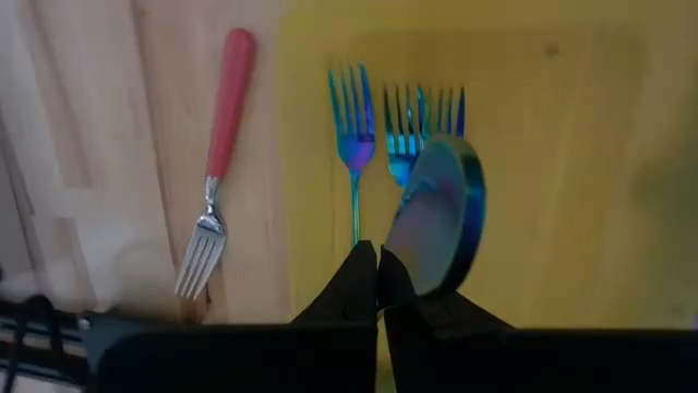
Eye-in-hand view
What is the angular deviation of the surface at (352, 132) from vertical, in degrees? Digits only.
80
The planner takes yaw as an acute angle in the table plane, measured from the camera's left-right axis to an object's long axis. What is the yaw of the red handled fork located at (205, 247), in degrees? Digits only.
70
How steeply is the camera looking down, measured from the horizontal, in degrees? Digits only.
69
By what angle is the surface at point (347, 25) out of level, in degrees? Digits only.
1
